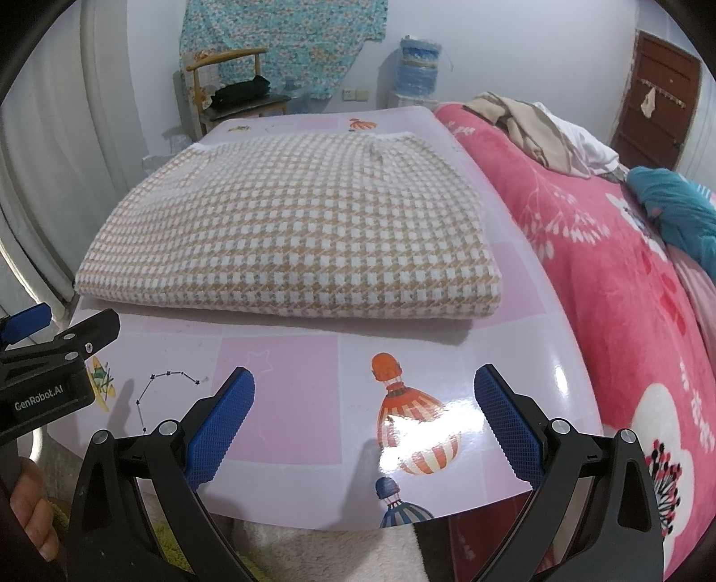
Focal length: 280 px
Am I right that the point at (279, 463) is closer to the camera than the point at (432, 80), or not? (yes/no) yes
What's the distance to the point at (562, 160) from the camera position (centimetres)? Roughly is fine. approximately 41 cm
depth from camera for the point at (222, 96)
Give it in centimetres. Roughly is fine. approximately 88 cm
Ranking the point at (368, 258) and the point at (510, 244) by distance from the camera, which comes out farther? the point at (510, 244)
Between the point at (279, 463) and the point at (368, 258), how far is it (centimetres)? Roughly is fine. approximately 15 cm
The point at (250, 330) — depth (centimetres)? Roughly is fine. approximately 21 cm
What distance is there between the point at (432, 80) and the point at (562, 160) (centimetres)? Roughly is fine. approximately 133 cm
